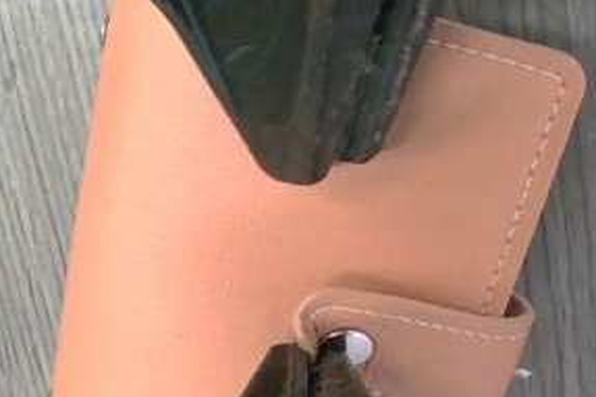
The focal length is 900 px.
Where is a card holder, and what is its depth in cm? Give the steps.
Location: (231, 262)
Edges: (75, 237), (528, 307)
Size in the image = sqrt((528 - 75)**2 + (307 - 237)**2) = 458 px
True size ~ 8.0 cm
Distance from the camera = focal length * true size / size in the image = 900 * 8.0 / 458 = 15.7 cm
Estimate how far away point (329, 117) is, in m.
0.11
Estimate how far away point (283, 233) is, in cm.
14.7
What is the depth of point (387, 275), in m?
0.15
